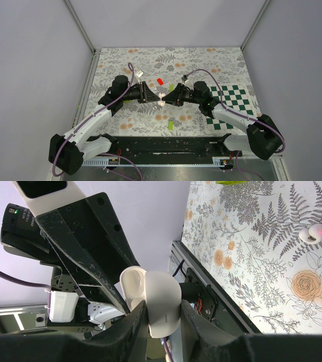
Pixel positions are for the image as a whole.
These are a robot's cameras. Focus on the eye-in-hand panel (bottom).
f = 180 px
Query: from the fingertips, is the case at column 164, row 300 under 0.06 meters away
(yes/no)
Result: Yes
